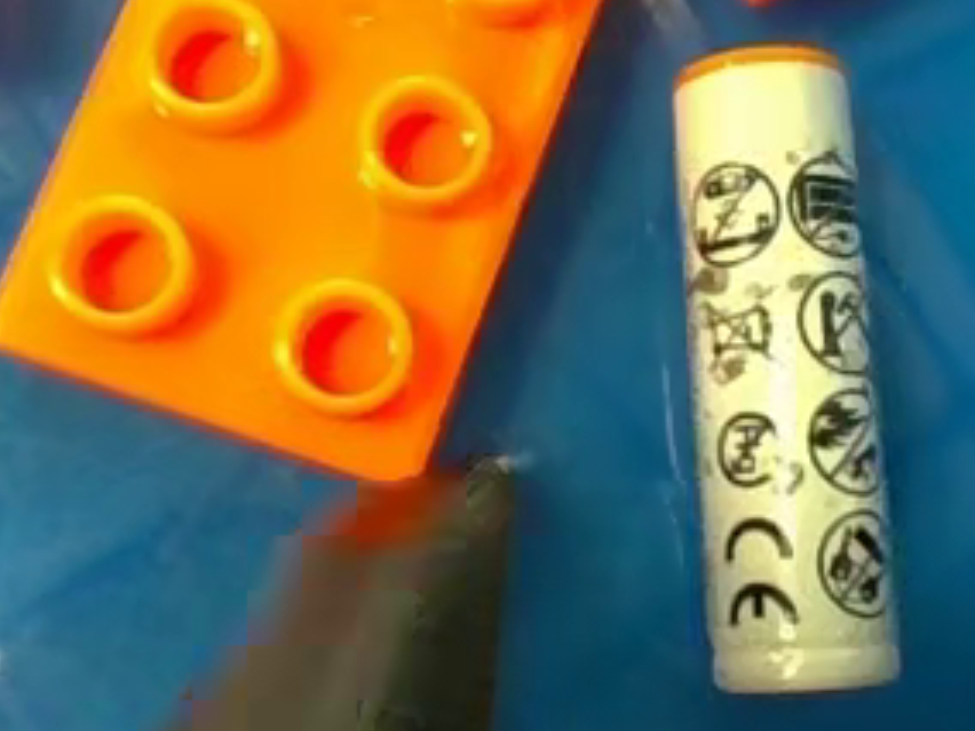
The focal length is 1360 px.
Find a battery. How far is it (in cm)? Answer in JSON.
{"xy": [784, 372], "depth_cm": 10.3}
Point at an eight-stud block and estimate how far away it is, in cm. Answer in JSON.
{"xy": [334, 29], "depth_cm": 9.3}
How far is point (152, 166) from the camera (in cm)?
8.9
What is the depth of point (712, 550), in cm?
10.5
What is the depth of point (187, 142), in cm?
9.0
